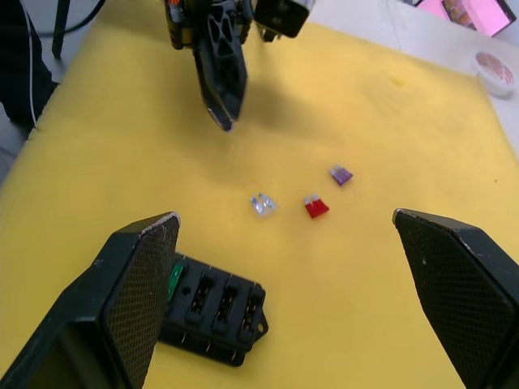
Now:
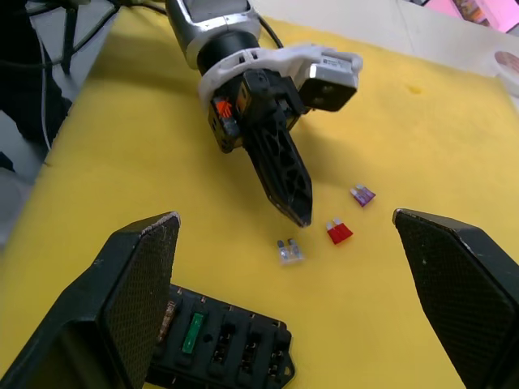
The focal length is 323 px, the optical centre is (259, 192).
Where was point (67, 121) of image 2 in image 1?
[58, 90]
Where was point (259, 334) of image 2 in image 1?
[235, 288]
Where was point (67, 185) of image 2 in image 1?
[57, 149]
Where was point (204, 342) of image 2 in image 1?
[183, 294]
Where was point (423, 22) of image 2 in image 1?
[410, 20]
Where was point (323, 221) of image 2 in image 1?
[300, 196]
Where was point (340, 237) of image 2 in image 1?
[317, 211]
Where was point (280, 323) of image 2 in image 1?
[255, 284]
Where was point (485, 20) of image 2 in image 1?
[471, 24]
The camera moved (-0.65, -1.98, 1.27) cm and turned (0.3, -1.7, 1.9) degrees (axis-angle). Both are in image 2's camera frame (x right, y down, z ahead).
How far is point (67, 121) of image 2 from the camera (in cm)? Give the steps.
Same point in image 1: (58, 90)
Lens distortion: small
With the camera's turn undone = (58, 90) rotated by (-0.3, 1.7, -1.9) degrees = (68, 100)
Shift in y = 100 - 121 = -21 px
Pixels from centre = 100 - 192 = -92 px
Depth = (focal length * move down - pixels from centre * move ahead) / shift = (323 * (-1.98) - (-92) * 1.27) / (-21) = (-639.54 - (-116.84)) / (-21) = -522.7 / (-21) = 24.9 cm
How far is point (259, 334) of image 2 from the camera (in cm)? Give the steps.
Same point in image 1: (235, 288)
Lens distortion: small
With the camera's turn undone = (235, 288) rotated by (-0.3, 1.7, -1.9) degrees = (248, 290)
Shift in y = 290 - 334 = -44 px
Pixels from centre = 290 - 192 = 98 px
Depth = (focal length * move down - pixels from centre * move ahead) / shift = (323 * (-1.98) - 98 * 1.27) / (-44) = (-639.54 - 124.46) / (-44) = -764 / (-44) = 17.4 cm
